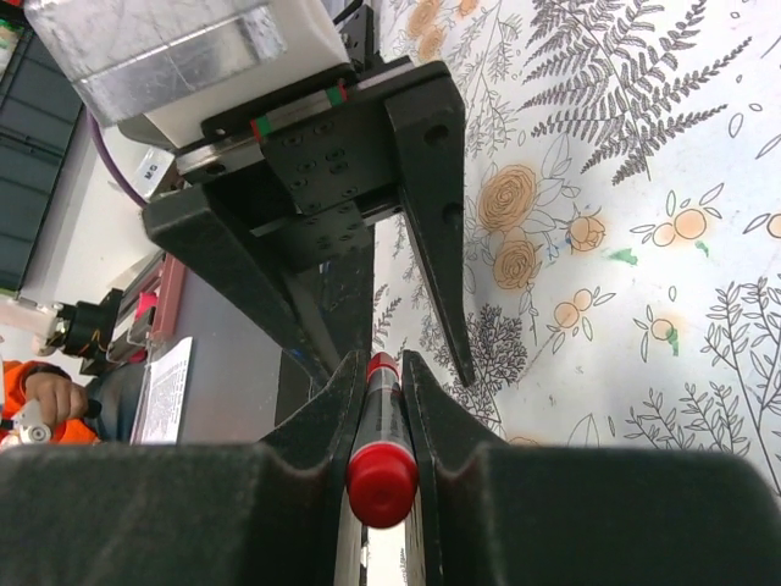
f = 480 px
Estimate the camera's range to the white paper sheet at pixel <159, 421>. Estimated at 61.6 cm.
